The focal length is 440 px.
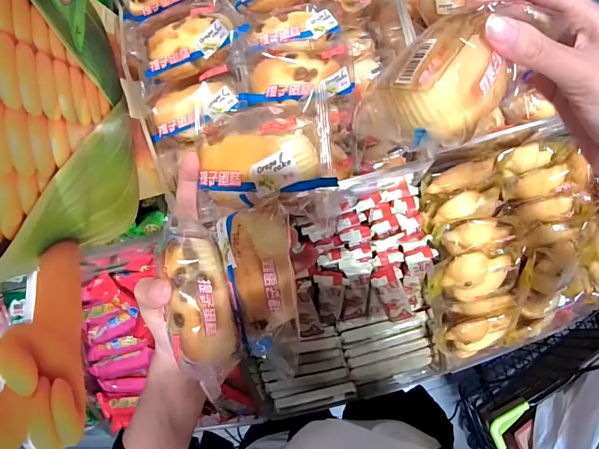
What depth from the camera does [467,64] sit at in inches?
6.43

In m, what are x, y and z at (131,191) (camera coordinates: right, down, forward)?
(-0.121, -0.022, 0.297)

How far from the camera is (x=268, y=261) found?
9.03 inches

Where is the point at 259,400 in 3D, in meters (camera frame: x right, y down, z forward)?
(-0.049, 0.224, 0.519)

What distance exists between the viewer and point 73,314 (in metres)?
0.183

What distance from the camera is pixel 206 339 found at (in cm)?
23.1

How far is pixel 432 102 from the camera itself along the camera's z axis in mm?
163

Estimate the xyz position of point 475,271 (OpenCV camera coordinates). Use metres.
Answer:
(0.182, 0.051, 0.427)

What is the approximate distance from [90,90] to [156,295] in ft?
0.469

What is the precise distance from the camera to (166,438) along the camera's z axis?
0.311 metres

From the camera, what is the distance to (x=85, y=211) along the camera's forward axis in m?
0.221

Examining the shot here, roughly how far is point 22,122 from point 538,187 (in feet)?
1.524

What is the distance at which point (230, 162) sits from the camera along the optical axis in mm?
244

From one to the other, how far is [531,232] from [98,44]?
0.438 m

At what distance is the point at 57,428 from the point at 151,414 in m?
0.181

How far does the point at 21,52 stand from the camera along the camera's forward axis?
17.3 centimetres
